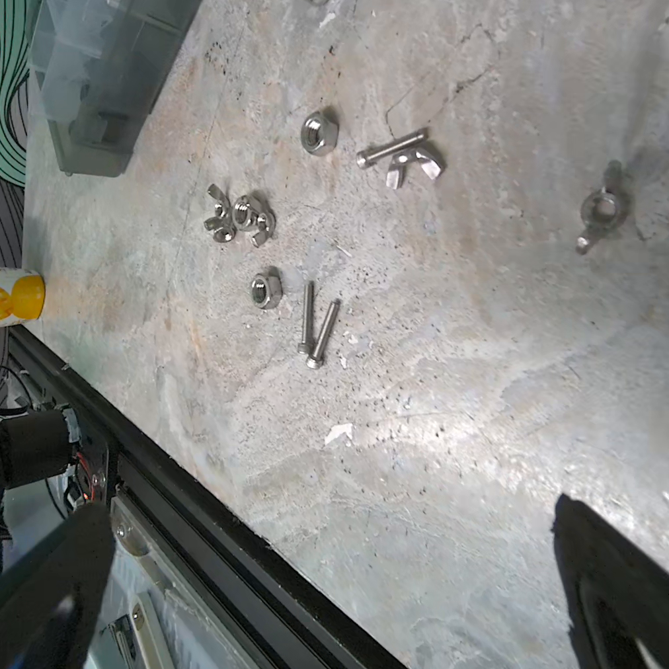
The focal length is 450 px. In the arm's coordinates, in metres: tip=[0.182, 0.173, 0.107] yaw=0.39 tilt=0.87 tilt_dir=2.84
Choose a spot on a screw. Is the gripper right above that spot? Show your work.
Screw: at (325, 332)
Spot straight below the gripper: (505, 427)
Gap right in the picture ≈ -0.091 m
Gap up in the picture ≈ 0.030 m
Picture right, in the arm's axes = (cos(yaw), sin(yaw)) = (cos(0.39), sin(0.39)) = (0.925, 0.380)
Picture up, in the arm's axes = (-sin(yaw), cos(yaw)) = (-0.380, 0.925)
Move = gap right * picture right + gap up * picture up = -0.091 * (0.925, 0.380) + 0.030 * (-0.380, 0.925) = (-0.096, -0.007) m
Goal = tip + move = (0.182, 0.173) + (-0.096, -0.007) = (0.086, 0.166) m
Length of the move = sqrt((-0.096)^2 + (-0.007)^2) = 0.096 m
Lined up (within 0.02 m)? 0.096 >= 0.02, so no
